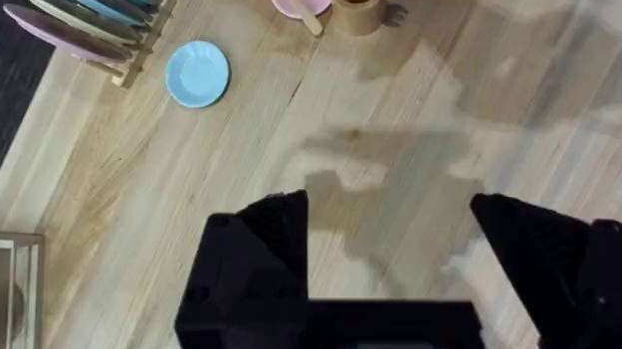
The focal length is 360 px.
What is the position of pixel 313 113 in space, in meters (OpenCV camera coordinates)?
(0.003, -0.069, 0.412)

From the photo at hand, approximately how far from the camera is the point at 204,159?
16.96 inches

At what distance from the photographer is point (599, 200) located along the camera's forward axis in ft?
1.194

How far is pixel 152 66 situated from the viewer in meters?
0.446

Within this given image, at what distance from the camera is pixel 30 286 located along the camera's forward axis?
451 mm

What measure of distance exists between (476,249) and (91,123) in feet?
1.571

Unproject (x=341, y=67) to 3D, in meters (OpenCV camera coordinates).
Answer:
(0.035, -0.121, 0.409)

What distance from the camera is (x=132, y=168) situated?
17.54 inches

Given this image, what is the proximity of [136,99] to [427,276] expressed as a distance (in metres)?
0.400

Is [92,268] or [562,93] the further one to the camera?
[92,268]

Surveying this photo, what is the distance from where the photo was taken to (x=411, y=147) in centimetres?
39.4

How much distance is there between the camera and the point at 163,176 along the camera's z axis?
17.27 inches

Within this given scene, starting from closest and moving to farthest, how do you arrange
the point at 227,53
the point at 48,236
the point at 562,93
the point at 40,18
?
the point at 40,18 → the point at 562,93 → the point at 227,53 → the point at 48,236

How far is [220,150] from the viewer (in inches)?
16.85

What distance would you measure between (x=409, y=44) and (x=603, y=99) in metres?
0.201

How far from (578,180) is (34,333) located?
0.651 metres

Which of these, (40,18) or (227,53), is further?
(227,53)
